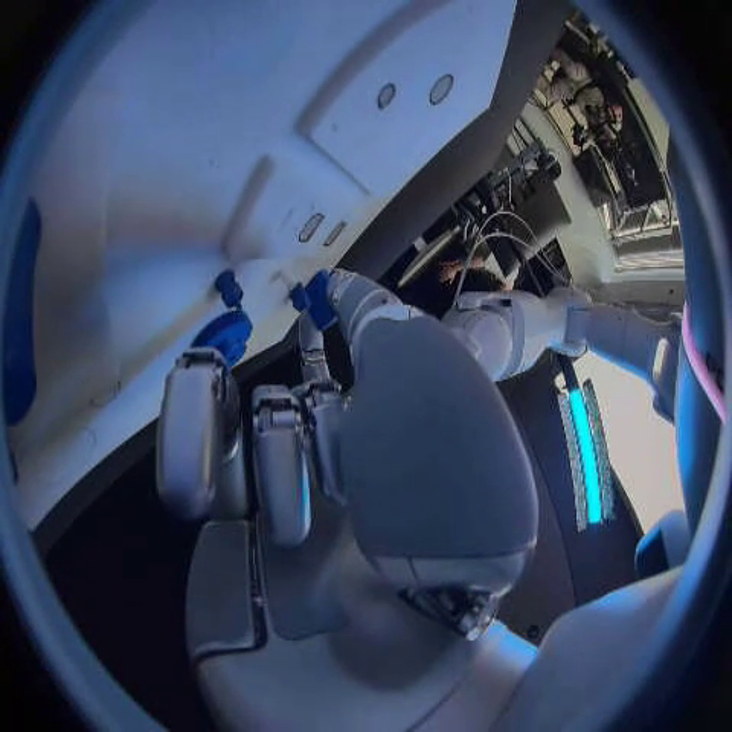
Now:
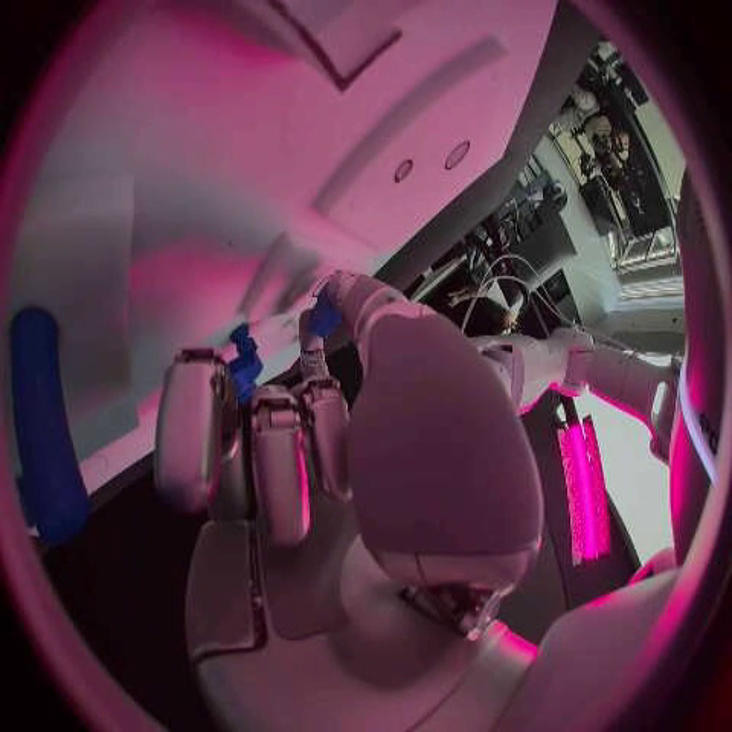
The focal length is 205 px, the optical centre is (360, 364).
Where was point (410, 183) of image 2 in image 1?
[395, 113]
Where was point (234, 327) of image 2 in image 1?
[218, 272]
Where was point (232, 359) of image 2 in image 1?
[219, 313]
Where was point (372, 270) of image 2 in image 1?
[362, 227]
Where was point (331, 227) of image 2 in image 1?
[316, 158]
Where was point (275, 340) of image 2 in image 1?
[264, 296]
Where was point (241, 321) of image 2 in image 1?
[226, 266]
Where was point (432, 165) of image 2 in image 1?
[416, 96]
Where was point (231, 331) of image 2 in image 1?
[215, 278]
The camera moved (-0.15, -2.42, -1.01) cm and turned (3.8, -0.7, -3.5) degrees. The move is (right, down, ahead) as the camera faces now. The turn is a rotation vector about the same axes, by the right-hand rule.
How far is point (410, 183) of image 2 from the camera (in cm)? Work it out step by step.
Same point in image 1: (395, 113)
Lens distortion: too large to triangulate
Depth ≈ 10.5 cm
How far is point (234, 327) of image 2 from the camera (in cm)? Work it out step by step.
Same point in image 1: (218, 272)
Lens distortion: too large to triangulate
Depth ≈ 11.9 cm
